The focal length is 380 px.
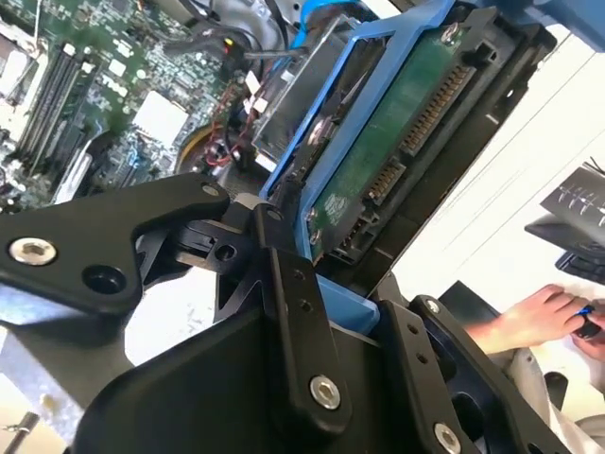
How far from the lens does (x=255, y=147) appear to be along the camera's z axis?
305 mm

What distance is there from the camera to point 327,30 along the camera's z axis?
10.47 inches

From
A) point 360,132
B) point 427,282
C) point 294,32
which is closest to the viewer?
point 360,132

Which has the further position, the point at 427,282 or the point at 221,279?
the point at 427,282

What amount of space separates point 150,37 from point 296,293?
402mm

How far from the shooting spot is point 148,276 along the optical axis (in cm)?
9.8

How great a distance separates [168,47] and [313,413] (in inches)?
16.61

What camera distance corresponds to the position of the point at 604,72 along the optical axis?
0.444 meters

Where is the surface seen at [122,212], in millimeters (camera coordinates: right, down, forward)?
(-40, -3, 83)

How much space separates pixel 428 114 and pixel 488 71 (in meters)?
0.018

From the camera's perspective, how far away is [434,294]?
2.026 ft

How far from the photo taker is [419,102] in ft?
0.353

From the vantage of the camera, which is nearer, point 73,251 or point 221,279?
point 73,251

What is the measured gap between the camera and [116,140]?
0.429m

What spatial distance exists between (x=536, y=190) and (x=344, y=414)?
0.573m

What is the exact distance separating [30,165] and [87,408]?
0.484 m

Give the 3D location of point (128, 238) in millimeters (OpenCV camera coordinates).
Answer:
(-36, 3, 77)

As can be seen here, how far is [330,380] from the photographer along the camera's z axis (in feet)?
0.224

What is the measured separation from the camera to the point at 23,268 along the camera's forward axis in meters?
0.060

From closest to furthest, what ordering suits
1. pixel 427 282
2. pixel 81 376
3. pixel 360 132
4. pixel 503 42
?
1. pixel 81 376
2. pixel 503 42
3. pixel 360 132
4. pixel 427 282

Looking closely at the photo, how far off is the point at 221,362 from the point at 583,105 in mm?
564

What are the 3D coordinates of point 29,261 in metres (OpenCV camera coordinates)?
(-0.045, 0.006, 0.062)

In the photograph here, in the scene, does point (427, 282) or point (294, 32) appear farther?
point (427, 282)
